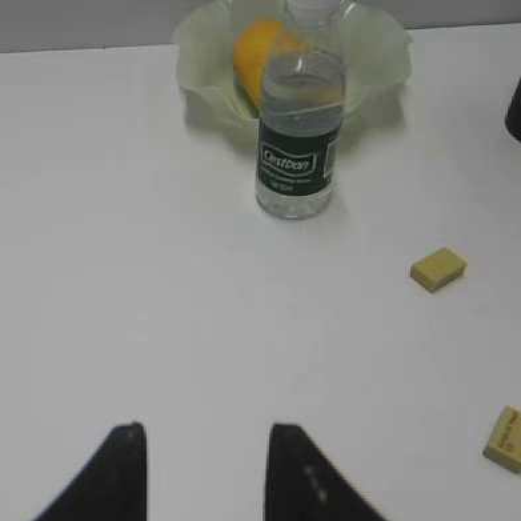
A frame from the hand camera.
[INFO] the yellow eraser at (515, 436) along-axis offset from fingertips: 21.3cm
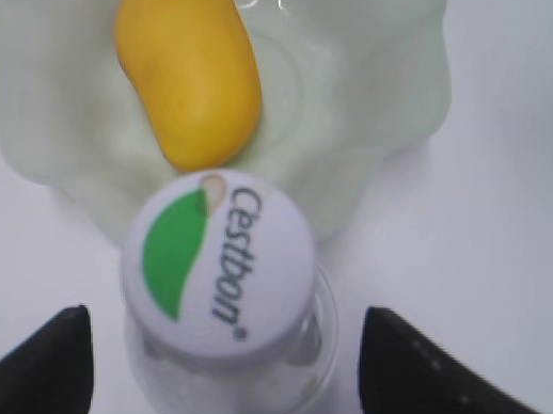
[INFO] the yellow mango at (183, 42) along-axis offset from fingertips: 13.5cm
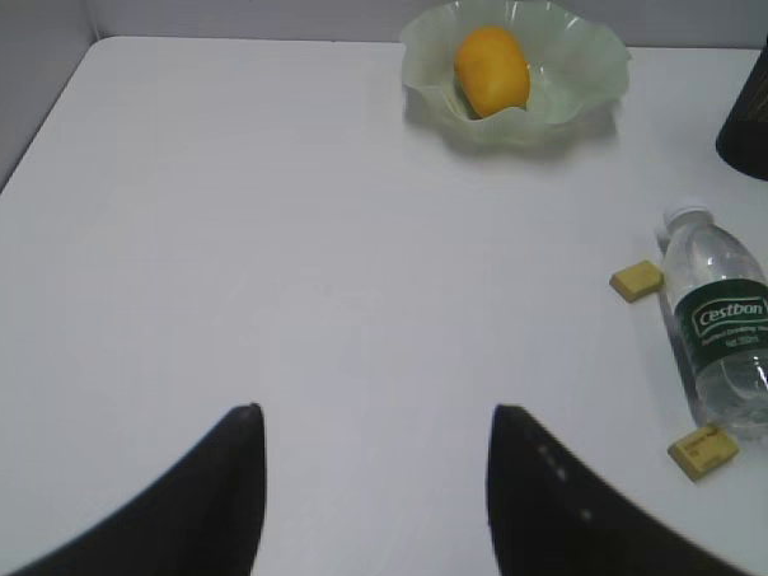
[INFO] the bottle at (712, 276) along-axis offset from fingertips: 27.2cm
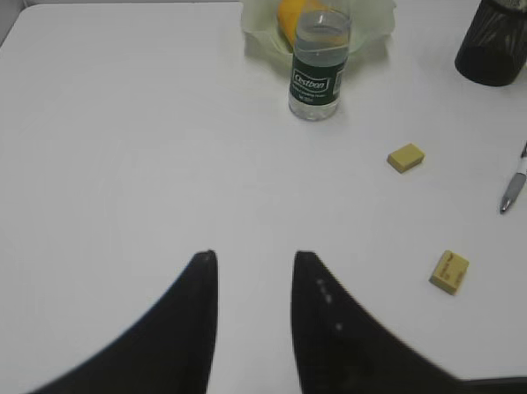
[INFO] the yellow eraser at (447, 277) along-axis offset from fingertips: 20.9cm
